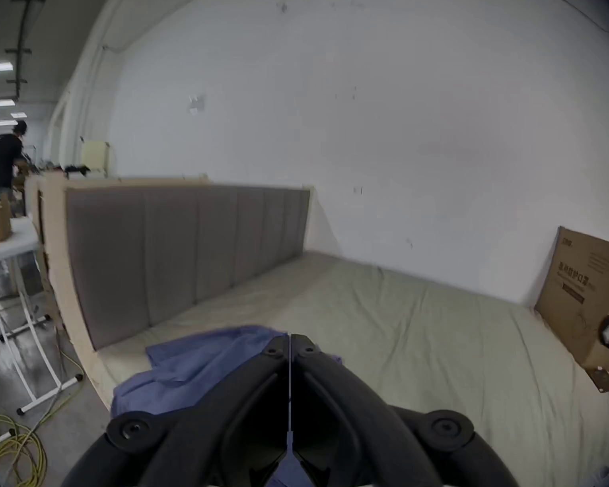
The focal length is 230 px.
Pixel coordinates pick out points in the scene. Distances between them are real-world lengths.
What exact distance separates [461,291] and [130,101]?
3.785 meters

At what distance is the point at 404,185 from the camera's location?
1.090 m

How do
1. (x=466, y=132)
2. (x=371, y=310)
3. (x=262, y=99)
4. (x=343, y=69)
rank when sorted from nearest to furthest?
(x=371, y=310)
(x=466, y=132)
(x=343, y=69)
(x=262, y=99)

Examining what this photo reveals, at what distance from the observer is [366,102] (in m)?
1.074

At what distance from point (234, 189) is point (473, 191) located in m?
1.136

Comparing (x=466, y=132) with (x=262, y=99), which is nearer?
(x=466, y=132)

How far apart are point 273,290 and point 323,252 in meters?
0.613

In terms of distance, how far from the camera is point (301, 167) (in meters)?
1.290

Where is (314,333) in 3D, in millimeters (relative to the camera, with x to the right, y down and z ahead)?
(29, 235, 561)

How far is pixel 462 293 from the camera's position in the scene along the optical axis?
951 millimetres

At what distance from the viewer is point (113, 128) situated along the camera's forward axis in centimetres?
217.8

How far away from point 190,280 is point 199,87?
1.797 meters

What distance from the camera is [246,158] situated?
1422 millimetres

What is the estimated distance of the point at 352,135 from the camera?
3.752 ft

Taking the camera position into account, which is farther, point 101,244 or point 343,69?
point 343,69

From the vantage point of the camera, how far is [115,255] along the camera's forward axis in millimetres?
340

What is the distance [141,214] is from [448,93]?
56.54 inches

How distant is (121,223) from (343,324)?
0.606 m

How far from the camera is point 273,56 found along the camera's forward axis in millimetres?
1204

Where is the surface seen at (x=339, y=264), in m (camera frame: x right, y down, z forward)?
(0.181, 0.107, 1.144)

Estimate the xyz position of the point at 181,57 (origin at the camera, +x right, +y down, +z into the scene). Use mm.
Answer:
(-1170, -1868, 1505)

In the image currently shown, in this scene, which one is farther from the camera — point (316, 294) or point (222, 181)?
point (222, 181)

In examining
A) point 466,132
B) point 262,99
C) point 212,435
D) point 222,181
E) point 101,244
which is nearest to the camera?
point 212,435
